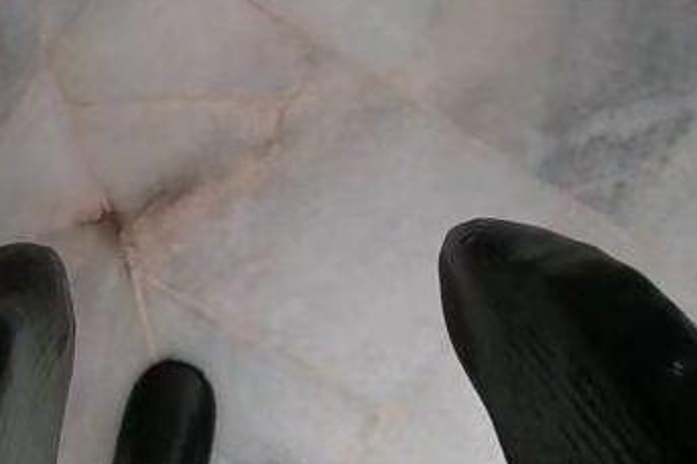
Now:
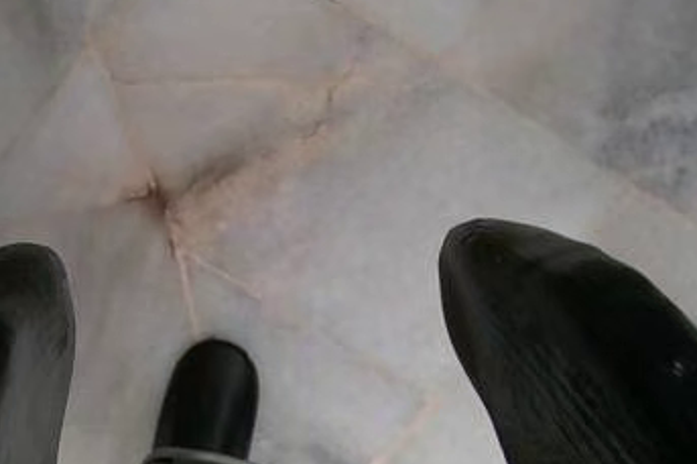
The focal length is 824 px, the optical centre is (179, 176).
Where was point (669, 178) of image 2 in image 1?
[608, 191]
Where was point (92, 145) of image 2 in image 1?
[46, 168]
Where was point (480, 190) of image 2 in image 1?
[429, 207]
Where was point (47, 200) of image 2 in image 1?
[2, 224]
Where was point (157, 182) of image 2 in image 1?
[112, 205]
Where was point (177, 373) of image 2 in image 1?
[134, 395]
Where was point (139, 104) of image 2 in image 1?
[92, 127]
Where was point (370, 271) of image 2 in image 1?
[324, 289]
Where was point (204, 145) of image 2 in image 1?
[158, 167]
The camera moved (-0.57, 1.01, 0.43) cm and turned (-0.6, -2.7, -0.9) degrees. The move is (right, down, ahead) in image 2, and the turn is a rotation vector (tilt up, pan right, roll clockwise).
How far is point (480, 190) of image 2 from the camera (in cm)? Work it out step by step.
Match in image 1: (429, 207)
Lens distortion: small
Without the rotation = (429, 207) rotated by (0.6, 2.7, 0.9) degrees = (471, 203)
Shift in y = 203 − 190 = 13 px
Pixels from centre = 203 − 176 = 27 px
Depth = (focal length × move down − pixels from centre × move ahead) ÷ shift = (824 × 1.01 − 27 × 0.43) ÷ 13 = (832.24 − 11.61) ÷ 13 = 820.63 ÷ 13 = 63.1 cm
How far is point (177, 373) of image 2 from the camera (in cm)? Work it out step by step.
Match in image 1: (134, 395)
Lens distortion: small
Without the rotation = (134, 395) rotated by (0.6, 2.7, 0.9) degrees = (170, 385)
Shift in y = 385 − 373 = 12 px
Pixels from centre = 385 − 176 = 209 px
Depth = (focal length × move down − pixels from centre × move ahead) ÷ shift = (824 × 1.01 − 209 × 0.43) ÷ 12 = (832.24 − 89.87) ÷ 12 = 742.37 ÷ 12 = 61.9 cm
